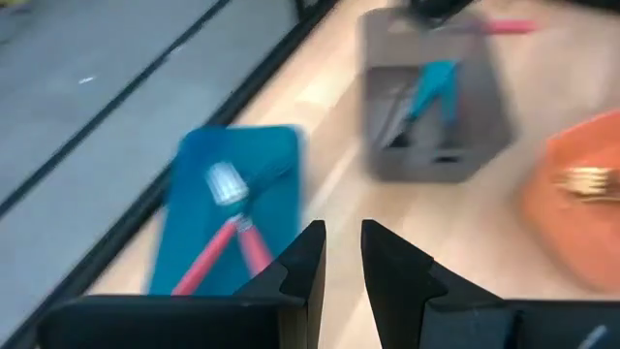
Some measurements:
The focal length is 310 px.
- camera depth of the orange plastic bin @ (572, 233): 0.261 m.
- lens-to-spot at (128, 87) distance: 1.670 m.
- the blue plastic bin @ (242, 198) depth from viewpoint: 0.347 m.
